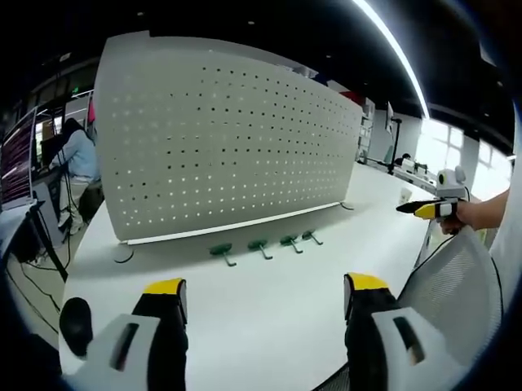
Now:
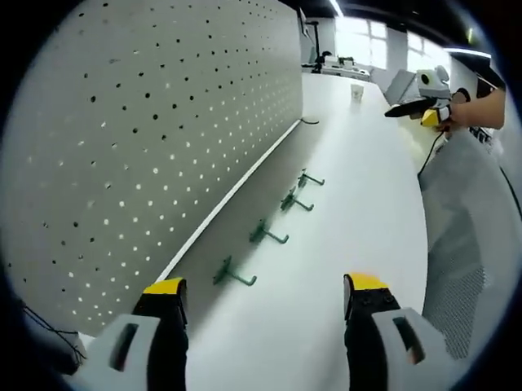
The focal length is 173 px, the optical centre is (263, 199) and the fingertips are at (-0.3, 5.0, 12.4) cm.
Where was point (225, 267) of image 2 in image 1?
[223, 250]
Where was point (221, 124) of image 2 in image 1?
[260, 175]
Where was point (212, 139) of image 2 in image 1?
[250, 181]
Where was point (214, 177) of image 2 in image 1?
[241, 204]
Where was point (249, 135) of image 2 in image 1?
[279, 193]
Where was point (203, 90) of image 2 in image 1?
[257, 149]
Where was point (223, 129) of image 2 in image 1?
[260, 178]
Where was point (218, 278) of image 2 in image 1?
[214, 253]
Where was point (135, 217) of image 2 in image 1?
[184, 191]
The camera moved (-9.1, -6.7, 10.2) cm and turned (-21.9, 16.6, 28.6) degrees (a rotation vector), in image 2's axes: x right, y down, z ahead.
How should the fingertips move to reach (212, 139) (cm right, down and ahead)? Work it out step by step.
In image 1: (250, 181)
Lens distortion: too large to triangulate
Estimated depth: about 22.0 cm
Right of the camera: about -7.1 cm
Down from the camera: about -8.2 cm
Offset = (right, down, depth) - fingertips = (-7.1, -8.2, 22.0) - (-0.3, 5.0, 12.4) = (-6.8, -13.2, 9.6) cm
Between the fingers? no
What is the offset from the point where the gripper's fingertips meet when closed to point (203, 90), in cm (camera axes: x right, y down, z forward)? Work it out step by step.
In image 1: (257, 149)
Lens distortion: too large to triangulate
Estimated depth: about 17.2 cm
Right of the camera: about -7.4 cm
Down from the camera: about -13.3 cm
Offset = (right, down, depth) - fingertips = (-7.4, -13.3, 17.2) - (-0.3, 5.0, 12.4) = (-7.1, -18.3, 4.8) cm
Between the fingers? no
